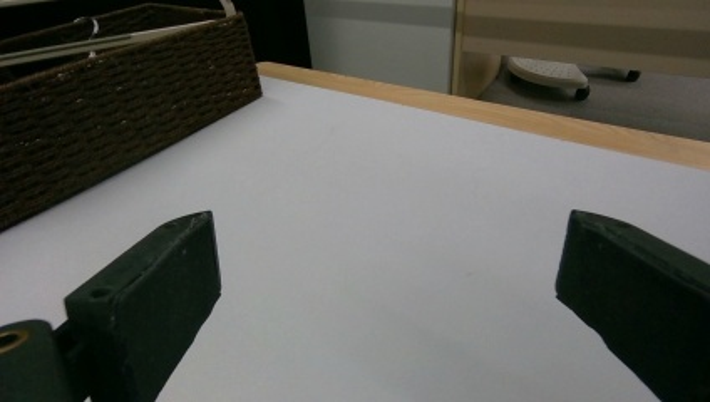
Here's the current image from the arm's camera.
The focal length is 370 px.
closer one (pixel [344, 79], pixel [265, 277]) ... pixel [265, 277]
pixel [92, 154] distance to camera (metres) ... 0.399
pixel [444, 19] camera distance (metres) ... 1.394
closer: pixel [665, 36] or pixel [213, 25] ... pixel [213, 25]
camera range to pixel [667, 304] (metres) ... 0.066
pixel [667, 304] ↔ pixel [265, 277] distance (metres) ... 0.259
